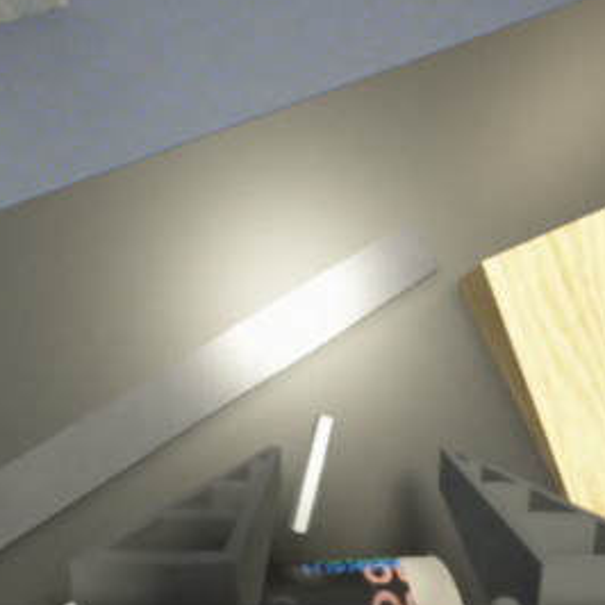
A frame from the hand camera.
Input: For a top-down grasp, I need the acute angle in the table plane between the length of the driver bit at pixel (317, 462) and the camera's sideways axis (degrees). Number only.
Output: 75
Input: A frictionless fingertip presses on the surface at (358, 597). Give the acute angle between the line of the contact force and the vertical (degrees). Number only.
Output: 55
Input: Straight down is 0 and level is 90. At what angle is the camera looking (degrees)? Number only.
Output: 15
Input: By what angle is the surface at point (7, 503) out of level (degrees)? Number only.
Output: 0
